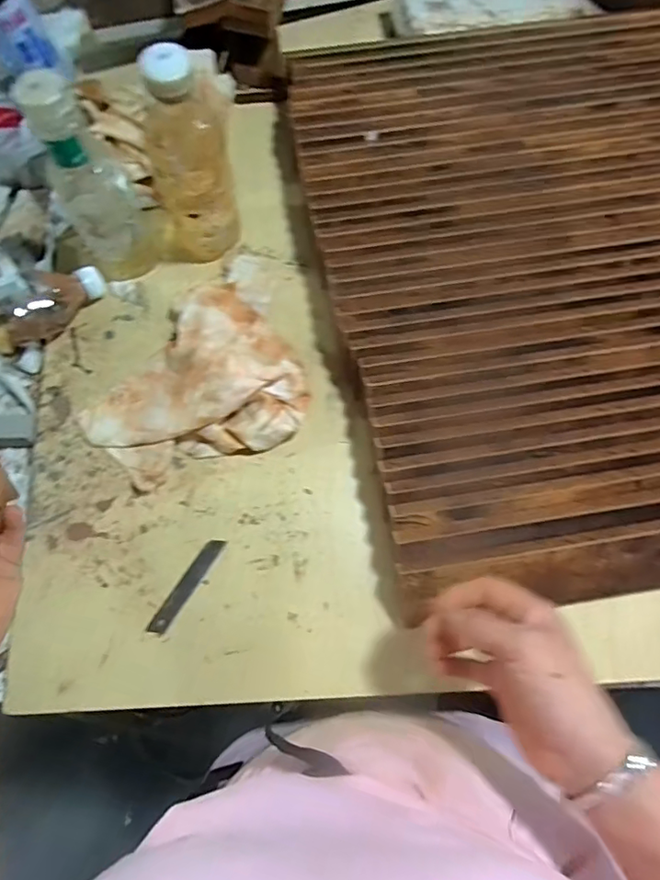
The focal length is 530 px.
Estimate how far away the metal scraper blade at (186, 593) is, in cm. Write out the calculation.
Endpoints: (219, 539), (152, 634)
Physical size ~ 10.5 cm
Size in the image = sqrt((219 - 152)**2 + (634 - 539)**2) = 116 px
Distance from the camera = focal length * physical size / size in the image = 530 * 10.5 / 116 = 48.0 cm
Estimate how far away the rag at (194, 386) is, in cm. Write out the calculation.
Endpoints: (132, 486), (283, 340)
Physical size ~ 20.0 cm
Size in the image = sqrt((283 - 132)**2 + (486 - 340)**2) = 210 px
Distance from the camera = focal length * physical size / size in the image = 530 * 20.0 / 210 = 50.5 cm
